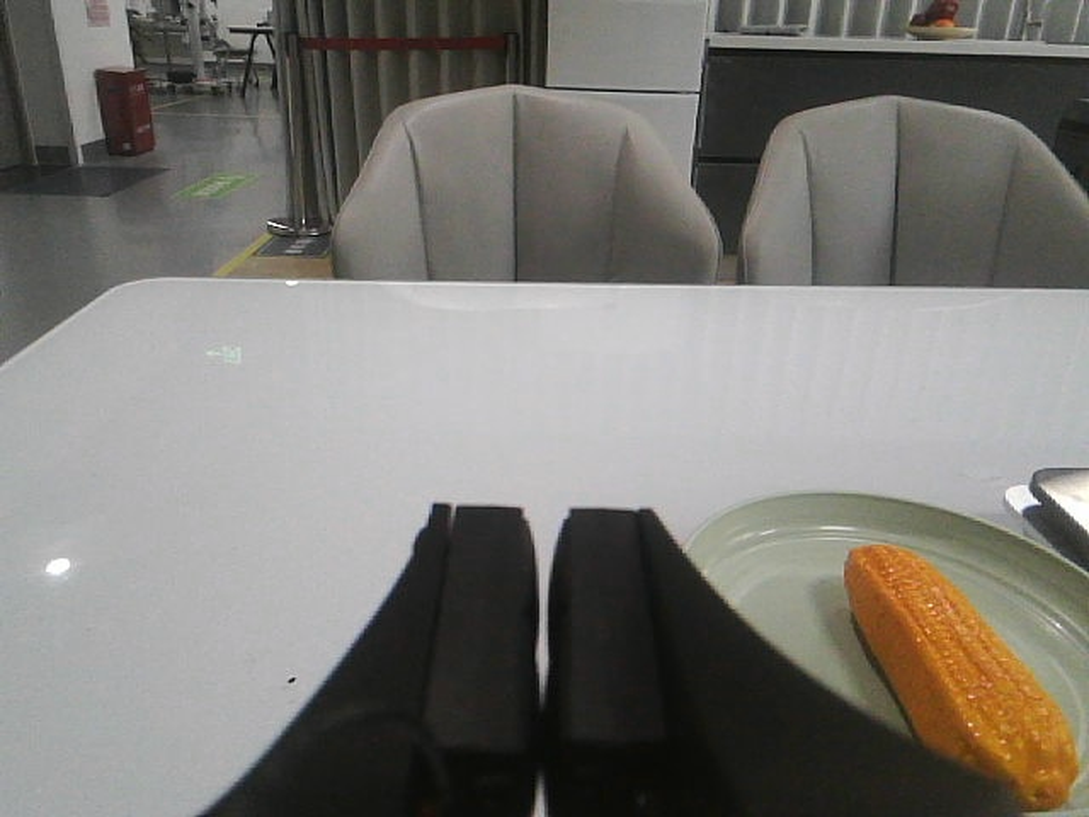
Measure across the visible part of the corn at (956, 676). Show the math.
Real span ≈ 4.7 cm
Edge pixels: (908, 719), (999, 640)
Span in pixels = √((999 - 908)² + (719 - 640)²) = 121 px
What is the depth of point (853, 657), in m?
0.36
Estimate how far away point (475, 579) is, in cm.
9.3
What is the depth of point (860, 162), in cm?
114.1
